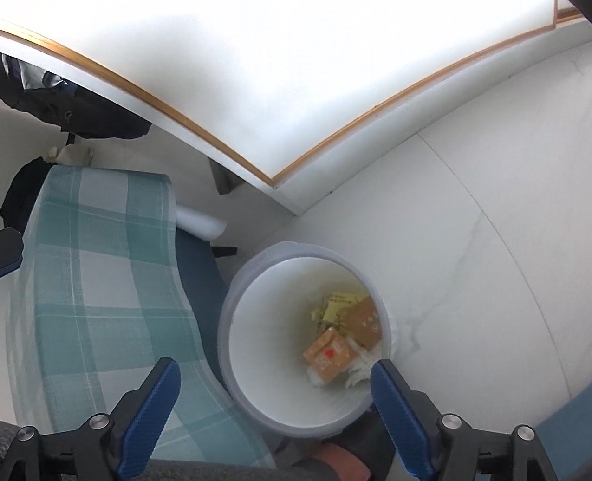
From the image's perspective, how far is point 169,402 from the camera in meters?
0.088

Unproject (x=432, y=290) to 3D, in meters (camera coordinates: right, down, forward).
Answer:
(0.222, 0.074, 0.423)

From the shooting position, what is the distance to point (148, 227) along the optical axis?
0.370 metres

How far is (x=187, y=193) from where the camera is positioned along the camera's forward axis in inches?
30.36

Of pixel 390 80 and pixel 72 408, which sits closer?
pixel 72 408

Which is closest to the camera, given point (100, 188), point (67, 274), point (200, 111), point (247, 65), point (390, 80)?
point (67, 274)

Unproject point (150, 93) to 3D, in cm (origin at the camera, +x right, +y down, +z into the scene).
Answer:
(-14.8, -16.3, 24.6)

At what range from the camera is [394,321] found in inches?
17.20

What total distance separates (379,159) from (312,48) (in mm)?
286

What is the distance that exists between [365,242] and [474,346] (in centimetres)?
26.0

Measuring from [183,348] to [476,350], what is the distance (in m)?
0.431

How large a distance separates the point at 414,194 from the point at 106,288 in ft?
1.612

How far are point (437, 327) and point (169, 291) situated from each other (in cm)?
40.6

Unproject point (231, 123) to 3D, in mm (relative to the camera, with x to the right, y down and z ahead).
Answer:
(-78, -151, 335)

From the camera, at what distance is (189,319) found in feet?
1.128

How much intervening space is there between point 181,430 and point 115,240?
0.244 meters

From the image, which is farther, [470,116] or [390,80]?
[470,116]

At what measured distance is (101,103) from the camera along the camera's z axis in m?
0.333

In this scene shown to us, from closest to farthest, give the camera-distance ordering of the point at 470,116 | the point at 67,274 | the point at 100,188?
the point at 67,274
the point at 100,188
the point at 470,116

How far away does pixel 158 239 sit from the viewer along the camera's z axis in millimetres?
378

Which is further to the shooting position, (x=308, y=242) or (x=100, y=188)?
(x=308, y=242)

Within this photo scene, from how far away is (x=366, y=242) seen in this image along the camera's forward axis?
0.497m

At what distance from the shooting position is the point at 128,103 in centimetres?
24.1
